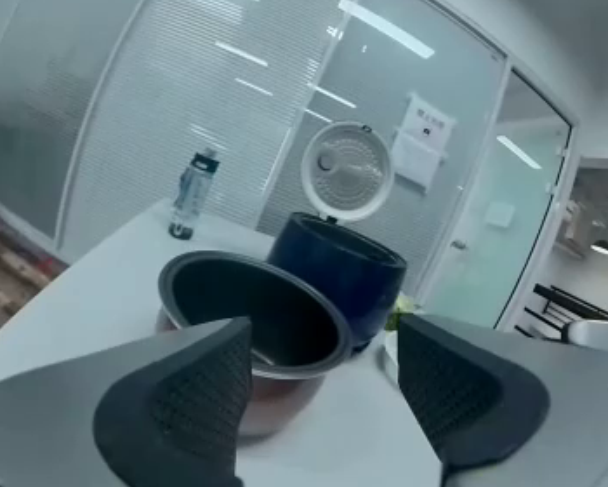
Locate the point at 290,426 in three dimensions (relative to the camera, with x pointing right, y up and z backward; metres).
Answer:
(-0.021, -0.250, -0.337)

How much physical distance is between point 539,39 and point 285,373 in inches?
100.27

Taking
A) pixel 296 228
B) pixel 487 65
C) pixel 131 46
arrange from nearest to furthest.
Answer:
pixel 296 228
pixel 131 46
pixel 487 65

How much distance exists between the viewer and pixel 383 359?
562 mm

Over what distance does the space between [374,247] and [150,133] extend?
1.26 m

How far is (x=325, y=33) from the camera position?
1.10 metres

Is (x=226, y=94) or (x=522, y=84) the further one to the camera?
(x=522, y=84)

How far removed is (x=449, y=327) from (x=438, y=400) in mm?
23

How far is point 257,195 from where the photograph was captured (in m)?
1.34

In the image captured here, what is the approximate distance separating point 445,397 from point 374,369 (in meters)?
0.51

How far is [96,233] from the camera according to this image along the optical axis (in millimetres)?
1328

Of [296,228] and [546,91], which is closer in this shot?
[296,228]

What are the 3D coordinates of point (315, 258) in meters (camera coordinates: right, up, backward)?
(0.019, -0.026, -0.454)

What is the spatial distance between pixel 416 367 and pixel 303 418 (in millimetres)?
347

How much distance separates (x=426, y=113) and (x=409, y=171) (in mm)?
356

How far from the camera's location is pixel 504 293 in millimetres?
1818

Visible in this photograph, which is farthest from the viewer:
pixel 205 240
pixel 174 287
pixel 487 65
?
pixel 487 65

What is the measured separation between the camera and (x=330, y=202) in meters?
0.68

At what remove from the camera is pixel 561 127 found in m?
1.45

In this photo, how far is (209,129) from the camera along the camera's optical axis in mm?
1219

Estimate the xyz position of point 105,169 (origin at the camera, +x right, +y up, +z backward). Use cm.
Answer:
(-109.6, 35.3, -122.9)

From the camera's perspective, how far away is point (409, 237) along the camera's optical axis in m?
1.52

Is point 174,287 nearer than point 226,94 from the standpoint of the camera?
Yes
